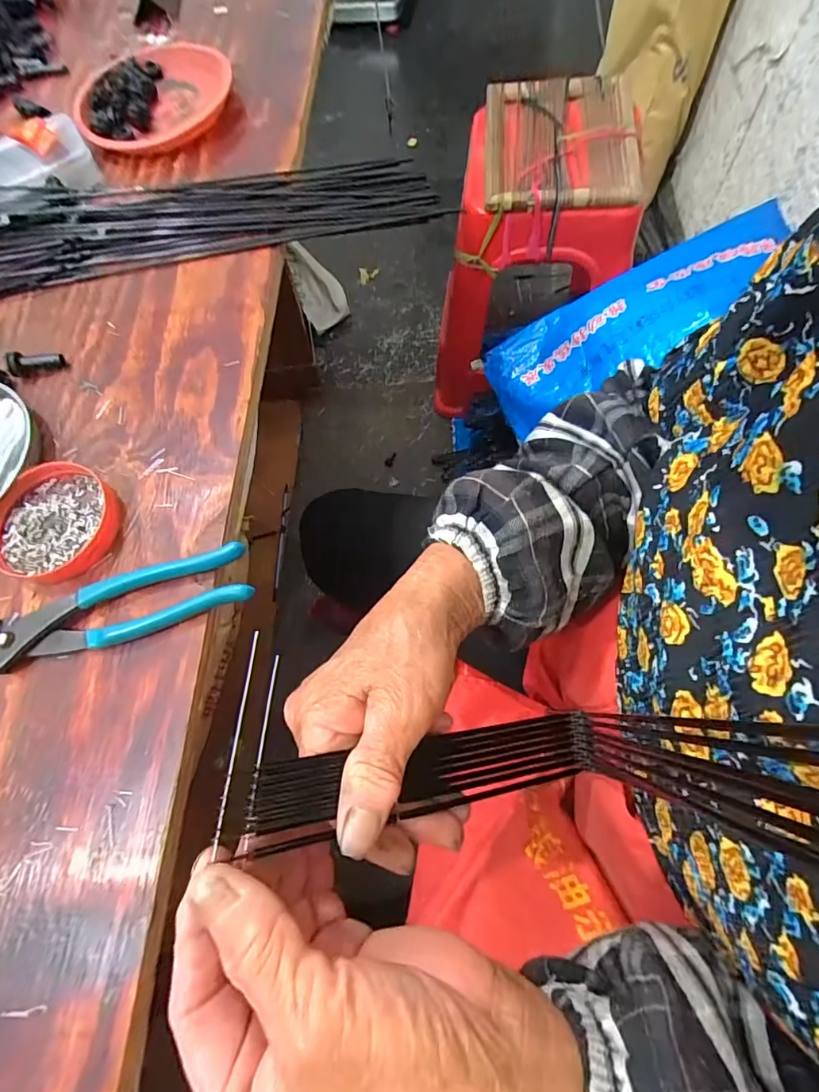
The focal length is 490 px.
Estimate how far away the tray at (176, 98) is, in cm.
47.4
